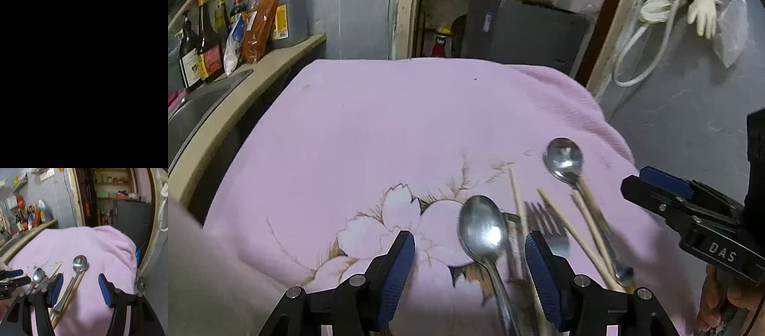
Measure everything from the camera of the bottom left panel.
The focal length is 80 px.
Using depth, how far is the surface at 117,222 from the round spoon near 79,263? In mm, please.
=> 923
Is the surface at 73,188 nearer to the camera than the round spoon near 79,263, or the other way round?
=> round spoon near 79,263
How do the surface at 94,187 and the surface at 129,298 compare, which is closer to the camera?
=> surface at 129,298
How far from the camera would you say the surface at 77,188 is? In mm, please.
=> 509
